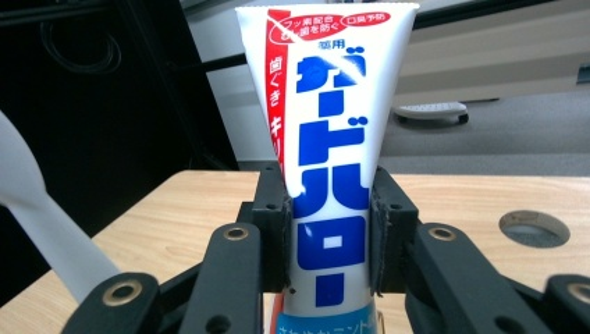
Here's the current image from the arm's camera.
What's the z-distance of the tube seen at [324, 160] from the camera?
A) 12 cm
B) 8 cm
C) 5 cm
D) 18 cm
B) 8 cm
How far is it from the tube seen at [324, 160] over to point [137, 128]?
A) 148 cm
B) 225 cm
A) 148 cm
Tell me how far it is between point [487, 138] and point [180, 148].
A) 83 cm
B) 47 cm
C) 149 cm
C) 149 cm
